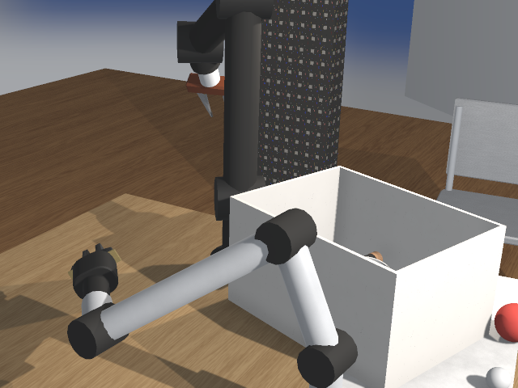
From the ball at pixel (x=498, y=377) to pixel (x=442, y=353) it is 0.11 metres.
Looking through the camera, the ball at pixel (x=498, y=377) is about 1.22 metres away.
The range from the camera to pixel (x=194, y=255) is 1.68 metres.
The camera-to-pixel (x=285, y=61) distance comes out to 3.75 metres.
